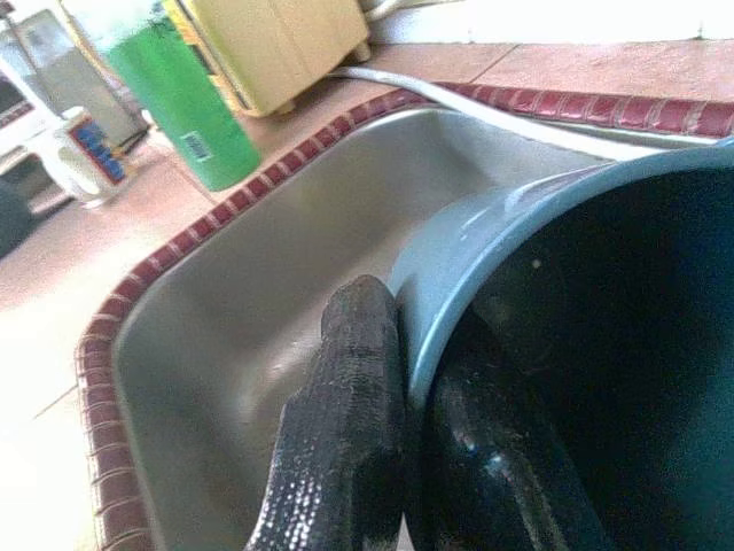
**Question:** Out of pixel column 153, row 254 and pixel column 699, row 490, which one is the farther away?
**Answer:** Pixel column 153, row 254.

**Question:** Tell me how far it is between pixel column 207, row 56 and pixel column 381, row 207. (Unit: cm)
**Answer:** 20.4 cm.

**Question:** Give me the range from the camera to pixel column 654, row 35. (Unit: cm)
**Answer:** 27.9 cm.

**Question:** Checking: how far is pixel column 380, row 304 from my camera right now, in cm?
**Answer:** 7.0 cm.

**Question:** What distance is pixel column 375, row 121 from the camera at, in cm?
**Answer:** 39.8 cm.

